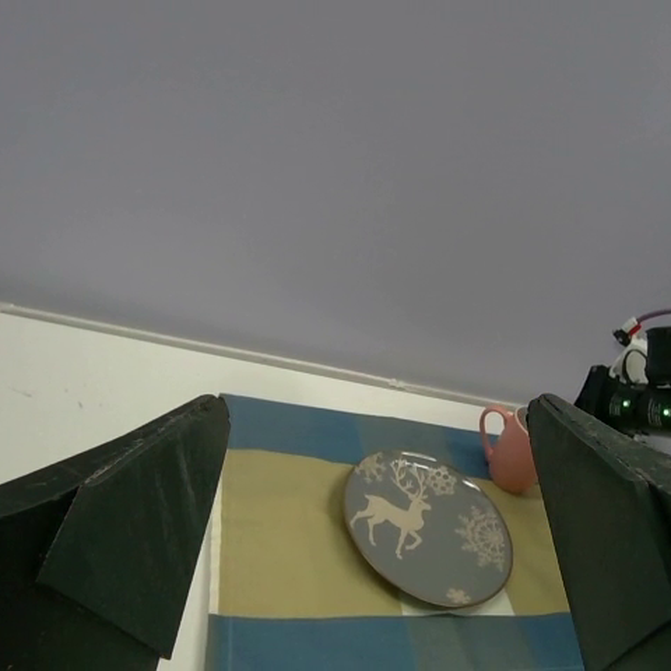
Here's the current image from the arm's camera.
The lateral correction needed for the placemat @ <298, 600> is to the left.
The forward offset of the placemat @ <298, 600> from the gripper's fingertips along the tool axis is 2.0 in.
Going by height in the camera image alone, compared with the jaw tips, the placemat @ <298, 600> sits lower.
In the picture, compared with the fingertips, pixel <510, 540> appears lower.
